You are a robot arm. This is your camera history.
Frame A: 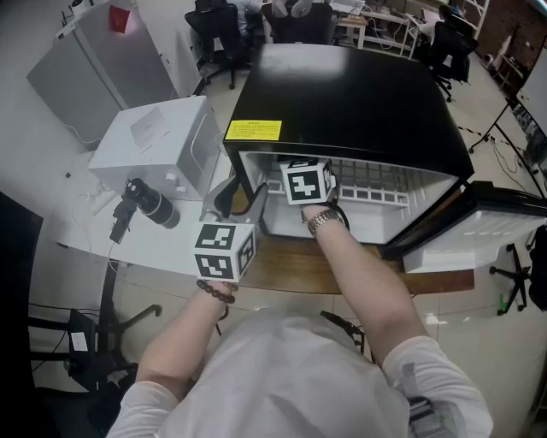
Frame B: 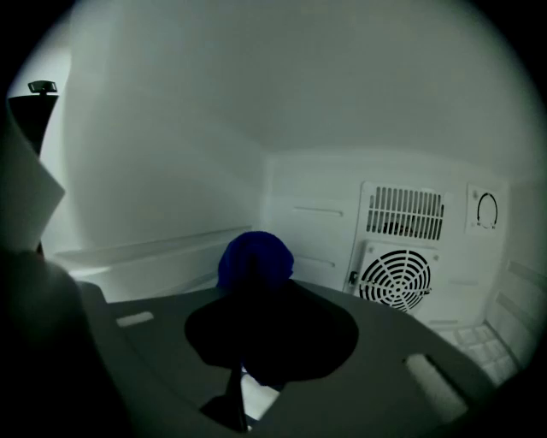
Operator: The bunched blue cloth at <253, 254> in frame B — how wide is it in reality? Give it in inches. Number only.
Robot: 1.7
